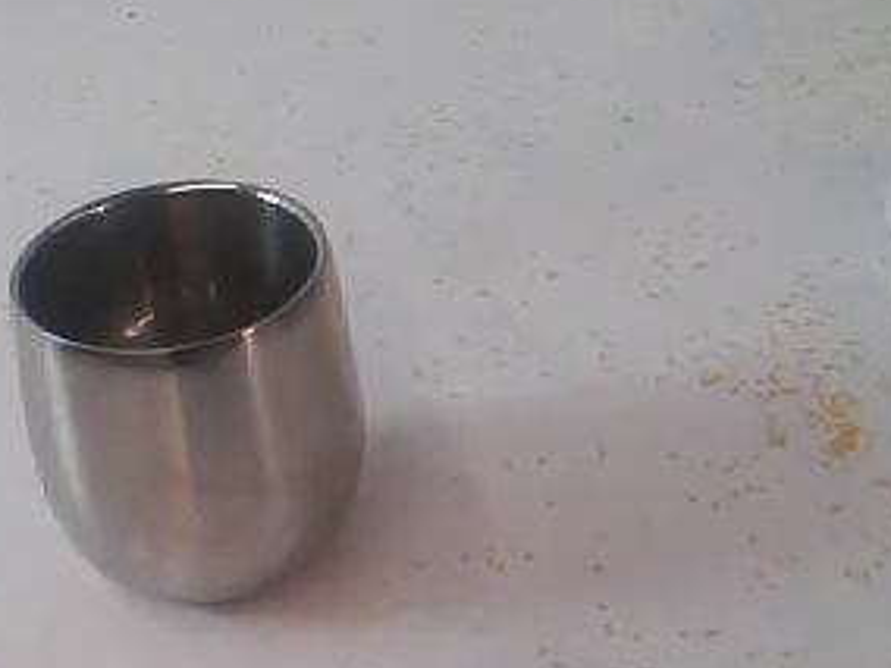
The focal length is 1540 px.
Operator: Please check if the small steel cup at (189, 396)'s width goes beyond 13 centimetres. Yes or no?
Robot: No.
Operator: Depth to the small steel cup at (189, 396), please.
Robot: 306 millimetres.
